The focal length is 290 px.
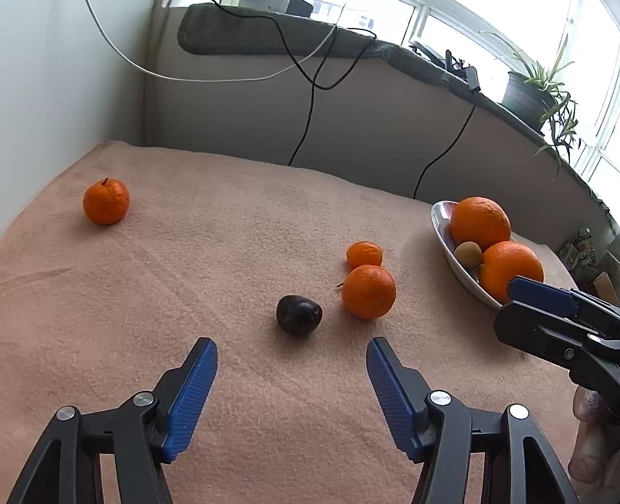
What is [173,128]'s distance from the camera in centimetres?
40.7

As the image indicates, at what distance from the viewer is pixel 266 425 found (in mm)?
121

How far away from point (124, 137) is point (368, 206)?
0.36 metres

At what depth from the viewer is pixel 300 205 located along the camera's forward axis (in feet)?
0.89

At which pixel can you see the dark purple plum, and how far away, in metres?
(299, 315), 0.160 metres

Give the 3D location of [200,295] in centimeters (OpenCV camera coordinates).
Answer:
(-6.8, 2.7, 16.9)

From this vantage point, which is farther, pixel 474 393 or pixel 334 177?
pixel 334 177

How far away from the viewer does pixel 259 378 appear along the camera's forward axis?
0.14 m

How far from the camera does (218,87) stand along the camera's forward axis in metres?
0.37

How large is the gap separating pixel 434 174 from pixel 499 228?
28.4 centimetres

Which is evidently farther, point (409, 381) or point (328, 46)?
point (328, 46)

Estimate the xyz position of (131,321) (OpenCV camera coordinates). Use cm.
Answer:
(-10.3, 4.0, 13.9)

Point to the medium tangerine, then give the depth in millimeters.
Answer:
(368,291), 176 millimeters

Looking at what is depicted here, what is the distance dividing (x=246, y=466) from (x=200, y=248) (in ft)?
0.49

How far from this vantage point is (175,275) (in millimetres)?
173

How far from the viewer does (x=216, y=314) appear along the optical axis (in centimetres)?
16.3

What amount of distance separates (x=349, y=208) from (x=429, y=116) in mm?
282

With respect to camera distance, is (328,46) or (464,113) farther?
(464,113)

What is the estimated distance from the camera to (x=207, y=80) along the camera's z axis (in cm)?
36.3
